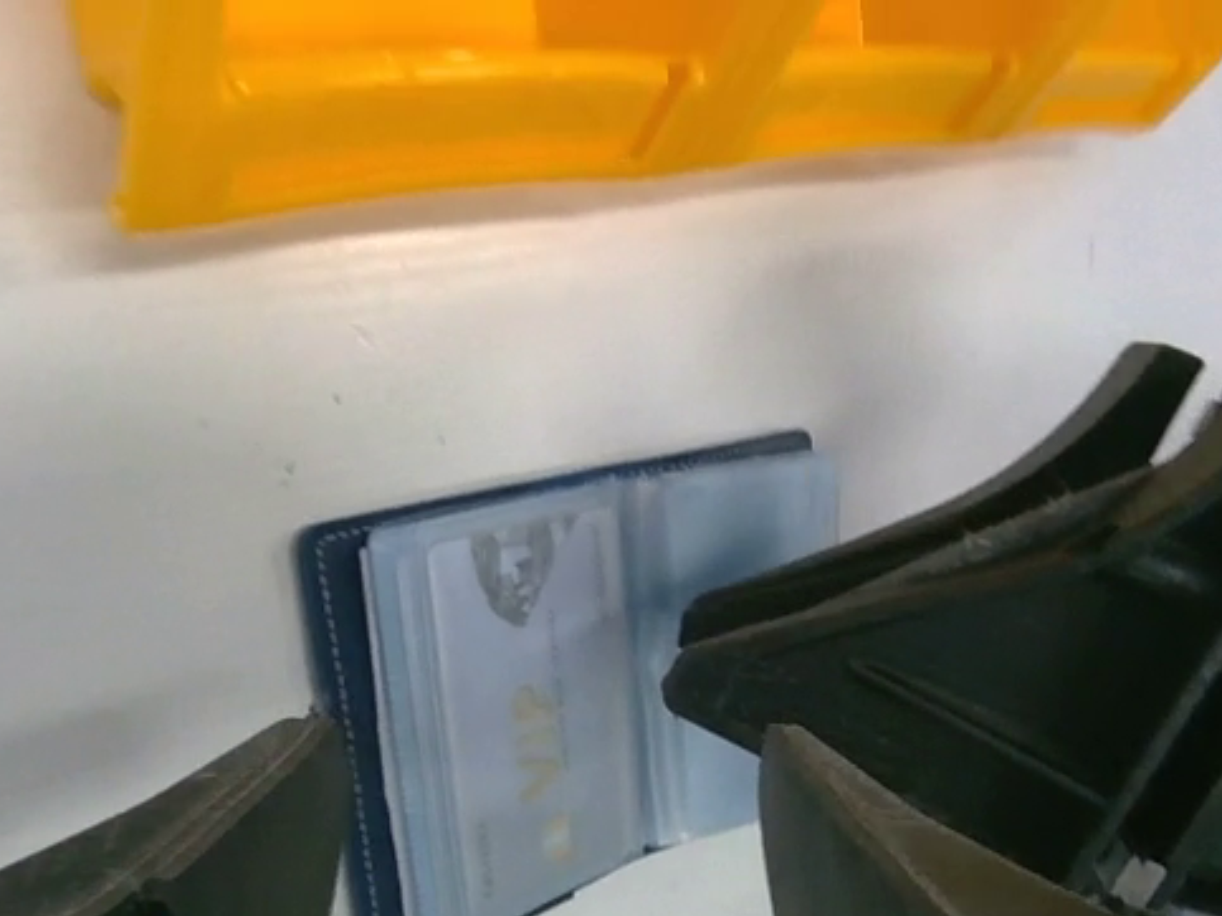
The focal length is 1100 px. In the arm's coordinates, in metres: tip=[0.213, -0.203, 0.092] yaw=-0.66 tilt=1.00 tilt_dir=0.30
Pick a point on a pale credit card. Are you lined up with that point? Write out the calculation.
Pale credit card: pixel (532, 631)
Where the gripper would land if it went straight down: (266, 659)
Error right in the image: about 0.061 m
Error up in the image: about 0.002 m
Image right, in the arm's axes = (cos(yaw), sin(yaw)) = (cos(-0.66), sin(-0.66)) = (0.790, -0.613)
Image up, in the arm's axes = (-sin(yaw), cos(yaw)) = (0.613, 0.790)
Move = error right * image right + error up * image up = 0.061 * (0.790, -0.613) + 0.002 * (0.613, 0.790) = (0.049, -0.036) m
Goal = tip + move = (0.213, -0.203) + (0.049, -0.036) = (0.262, -0.239) m
Distance to move = sqrt(0.049^2 + (-0.036)^2) = 0.061 m
Lined up (within 0.02 m)? 0.061 >= 0.02, so no
